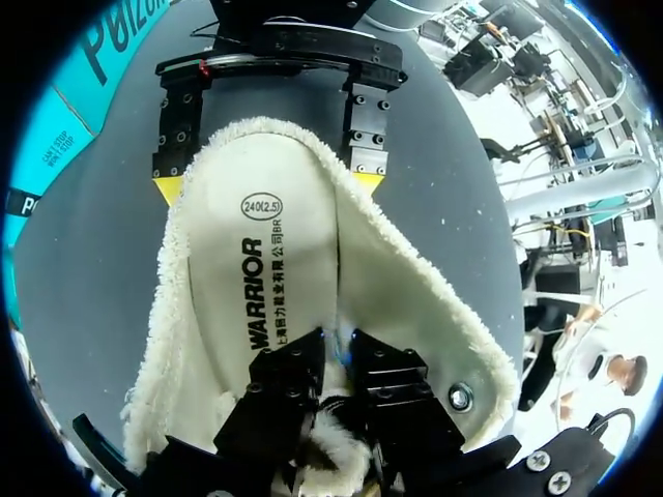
How far from the camera would you say the printed insole near 260,268 is? Use centimetres.
Answer: 9.3 cm
Let me know the depth of point 247,356. Use centimetres.
Answer: 9.3 cm
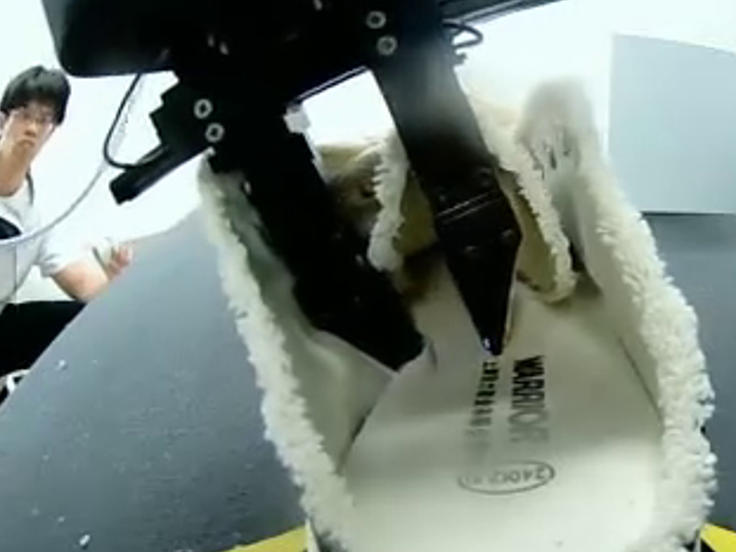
How far from the camera would you say point 183,448 is? Use centimetres.
Answer: 15.9 cm
Let me know the depth of point 143,503. Use centimetres.
Answer: 13.5 cm
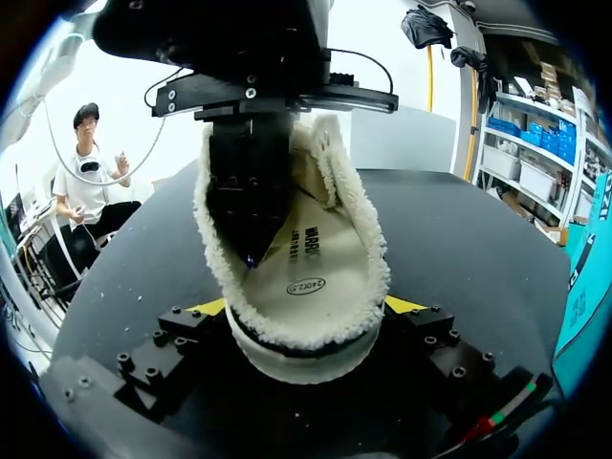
How far from the camera would you say the insole near 316,269 is? Use centimetres.
Answer: 10.1 cm
Let me know the depth of point 444,141. Use centimetres.
Answer: 36.3 cm
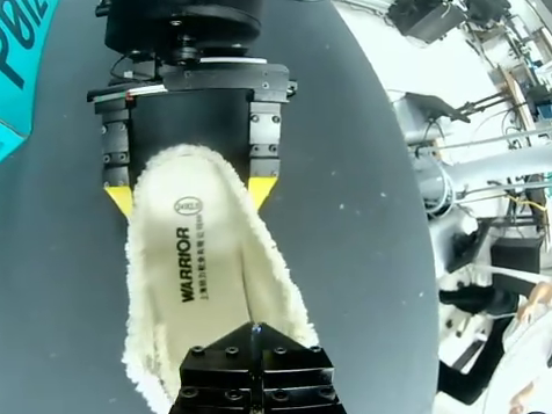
How far from the camera would you say the printed insole near 196,290 is? Use centimetres.
Answer: 14.9 cm
Let me know the depth of point 153,91. Use centimetres.
Answer: 12.9 cm
